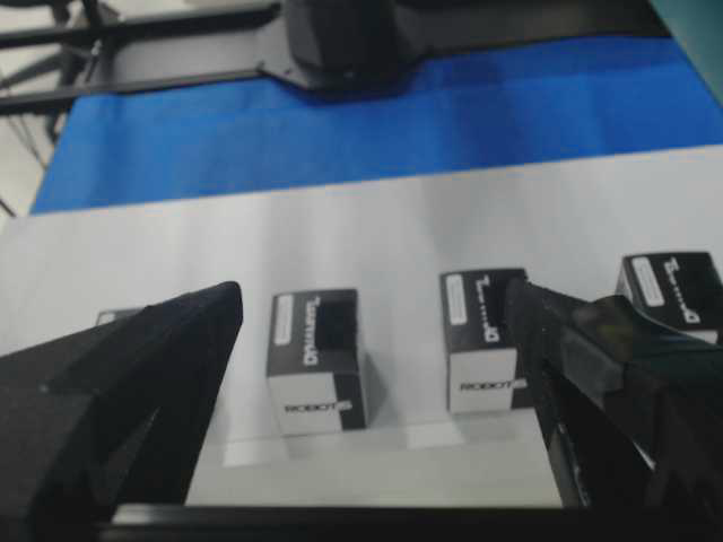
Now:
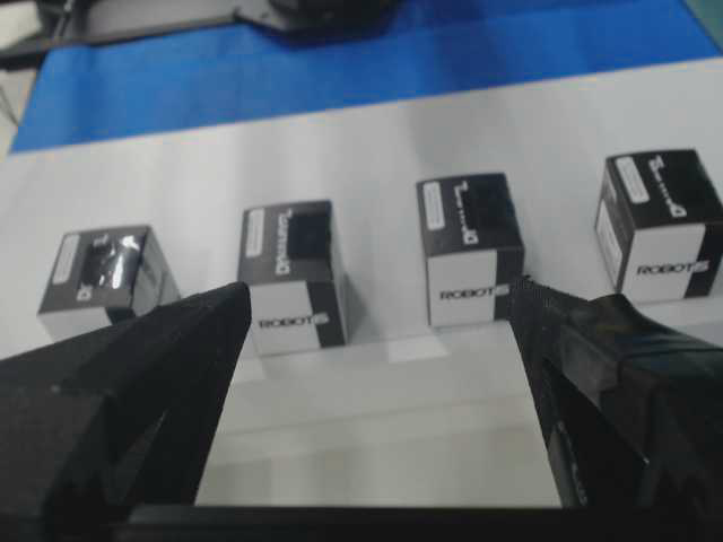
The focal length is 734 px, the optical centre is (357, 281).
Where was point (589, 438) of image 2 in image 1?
on the gripper
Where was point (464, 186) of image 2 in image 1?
[486, 281]
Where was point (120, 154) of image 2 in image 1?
[149, 219]
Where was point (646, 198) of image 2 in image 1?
[661, 301]
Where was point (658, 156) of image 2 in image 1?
[672, 258]
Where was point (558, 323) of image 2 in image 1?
on the gripper
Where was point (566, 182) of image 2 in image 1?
[582, 268]
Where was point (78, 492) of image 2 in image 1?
on the gripper
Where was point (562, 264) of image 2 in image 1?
hidden
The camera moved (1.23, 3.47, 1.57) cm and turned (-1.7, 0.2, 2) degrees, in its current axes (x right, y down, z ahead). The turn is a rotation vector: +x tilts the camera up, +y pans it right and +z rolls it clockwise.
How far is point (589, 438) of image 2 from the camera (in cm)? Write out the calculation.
In image 1: it moves with the camera, so can't triangulate
Estimated depth ≈ 12.2 cm
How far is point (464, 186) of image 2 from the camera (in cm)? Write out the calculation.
In image 1: (486, 281)
Lens distortion: small
With the camera's turn undone = (486, 281) rotated by (1.7, -0.2, -2) degrees = (483, 255)
Shift in y = 255 − 186 = 69 px
Pixels from centre = 255 − 281 = -26 px
Depth = (focal length × move down − pixels from centre × move ahead) / shift = (734 × 3.47 − (-26) × 1.57) / 69 = (2546.98 − (-40.82)) / 69 = 2587.8 / 69 = 37.5 cm
